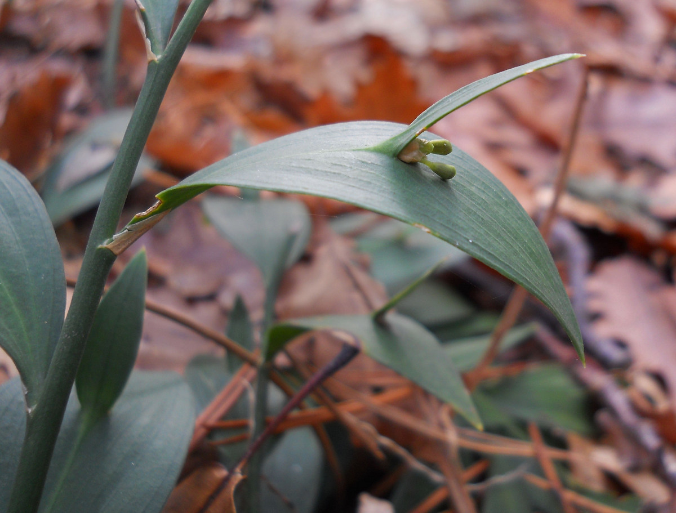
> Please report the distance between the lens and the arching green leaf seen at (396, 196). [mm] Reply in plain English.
From the viewpoint of this photo, the arching green leaf seen at (396, 196) is 105mm away.
